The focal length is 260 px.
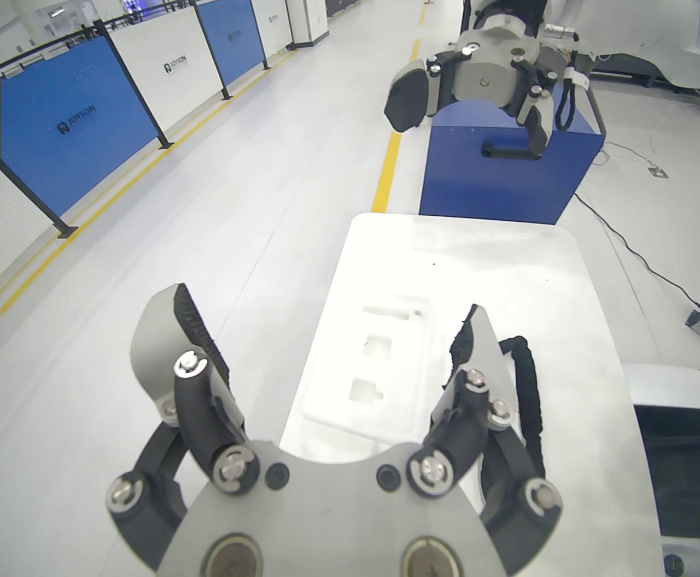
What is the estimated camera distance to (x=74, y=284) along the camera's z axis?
167.2cm

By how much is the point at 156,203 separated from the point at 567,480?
9.062ft

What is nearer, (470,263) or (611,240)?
(470,263)

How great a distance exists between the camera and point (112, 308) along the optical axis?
1.50 meters

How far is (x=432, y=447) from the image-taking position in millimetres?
65

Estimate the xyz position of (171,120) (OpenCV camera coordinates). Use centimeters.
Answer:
(-184.9, -195.5, 283.7)

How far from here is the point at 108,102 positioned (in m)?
2.16

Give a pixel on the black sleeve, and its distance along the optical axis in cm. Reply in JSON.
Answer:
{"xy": [528, 370], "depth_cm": 46.0}

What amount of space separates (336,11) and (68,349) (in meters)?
8.56

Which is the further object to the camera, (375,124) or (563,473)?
(375,124)

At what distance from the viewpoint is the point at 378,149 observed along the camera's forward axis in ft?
7.15

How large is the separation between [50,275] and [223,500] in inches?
105.12

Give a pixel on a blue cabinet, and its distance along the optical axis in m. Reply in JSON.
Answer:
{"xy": [493, 180], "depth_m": 0.704}

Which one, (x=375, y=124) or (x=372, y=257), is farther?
(x=375, y=124)

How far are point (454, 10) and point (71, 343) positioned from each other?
8.72 metres

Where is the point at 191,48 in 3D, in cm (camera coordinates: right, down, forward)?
(-168.6, -287.0, 285.4)

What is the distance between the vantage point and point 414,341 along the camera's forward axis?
506 mm

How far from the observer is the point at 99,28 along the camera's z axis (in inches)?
75.18

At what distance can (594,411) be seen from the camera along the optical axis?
416 millimetres
